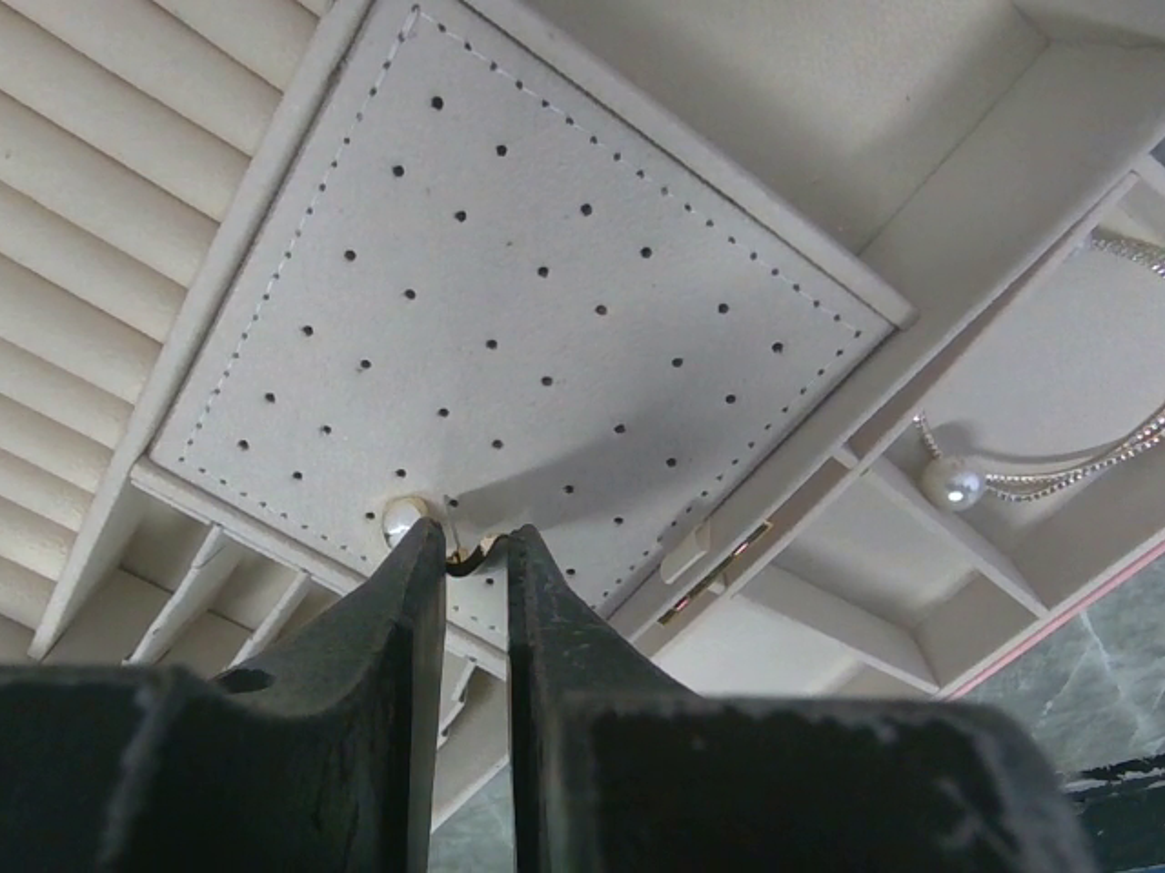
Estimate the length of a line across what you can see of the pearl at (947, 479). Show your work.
Real size ≈ 1.5 cm
Endpoints: (931, 462), (973, 505)
Apparent size = √((973 − 931)² + (505 − 462)²) = 60 px
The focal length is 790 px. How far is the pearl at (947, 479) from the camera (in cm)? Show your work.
Depth = focal length × real size / apparent size = 790 × 1.5 / 60 = 19.8 cm
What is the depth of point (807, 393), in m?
0.137
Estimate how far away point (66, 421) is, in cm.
15.9
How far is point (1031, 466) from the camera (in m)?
0.221
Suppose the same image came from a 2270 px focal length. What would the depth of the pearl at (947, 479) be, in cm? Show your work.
Depth = focal length × real size / apparent size = 2270 × 1.5 / 60 = 56.8 cm
